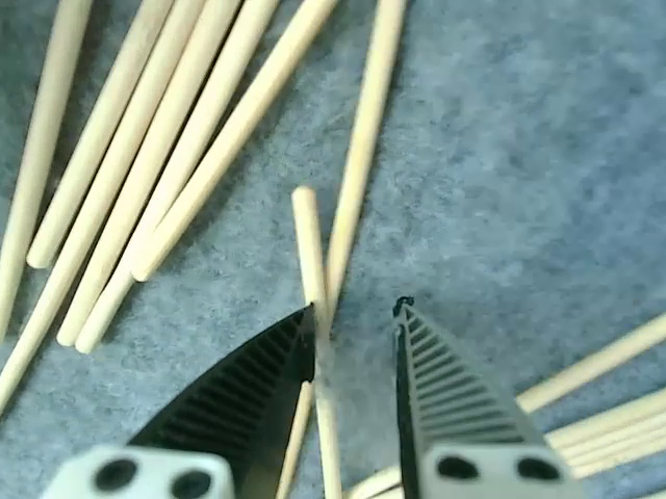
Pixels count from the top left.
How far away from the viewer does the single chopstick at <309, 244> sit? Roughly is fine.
Estimated at 120mm.
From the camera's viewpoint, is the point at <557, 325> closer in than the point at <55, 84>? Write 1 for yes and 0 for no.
0
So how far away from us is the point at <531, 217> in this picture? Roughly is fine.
The camera is 120mm from the point at <531, 217>.
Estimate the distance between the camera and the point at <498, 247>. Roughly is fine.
That's 124mm.
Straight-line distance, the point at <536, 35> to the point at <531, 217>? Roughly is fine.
Best guess: 43mm.
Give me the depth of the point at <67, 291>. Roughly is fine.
Its depth is about 130mm.
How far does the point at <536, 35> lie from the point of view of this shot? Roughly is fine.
Around 102mm.
